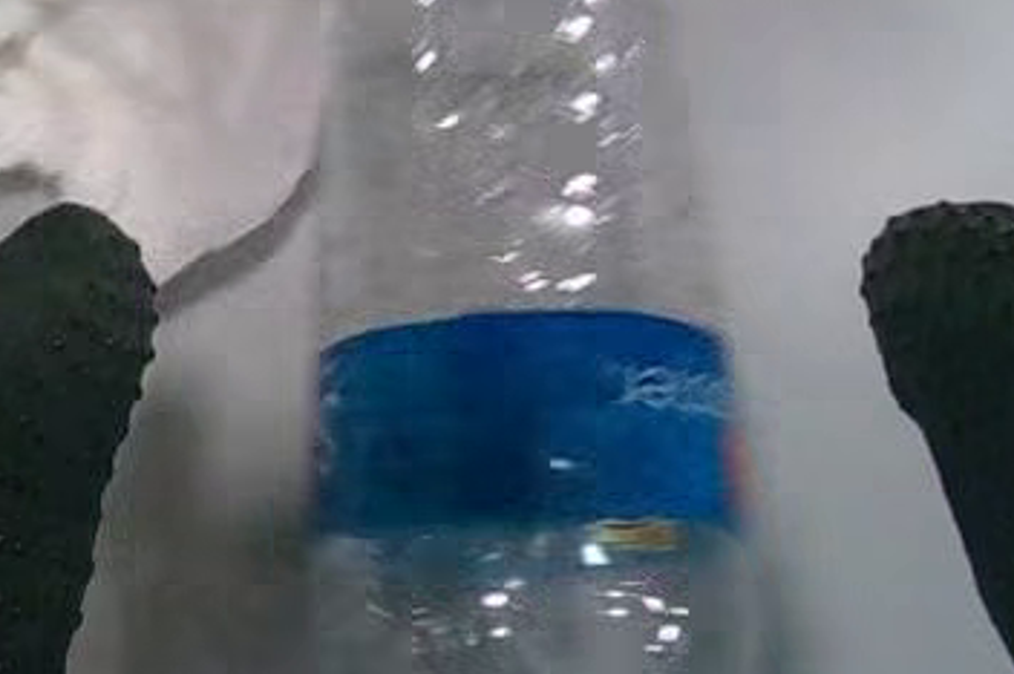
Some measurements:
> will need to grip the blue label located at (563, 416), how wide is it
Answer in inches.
1.0 in, roughly.
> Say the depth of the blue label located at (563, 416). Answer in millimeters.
The depth is 141 mm.
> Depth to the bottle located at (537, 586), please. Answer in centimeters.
Estimated at 13.4 cm.
